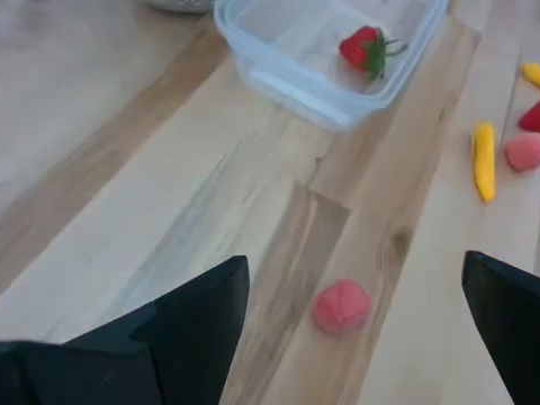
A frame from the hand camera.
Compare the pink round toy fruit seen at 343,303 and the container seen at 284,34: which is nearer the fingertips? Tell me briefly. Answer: Go with the pink round toy fruit.
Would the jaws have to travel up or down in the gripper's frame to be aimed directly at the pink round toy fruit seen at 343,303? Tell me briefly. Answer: Move the gripper down.
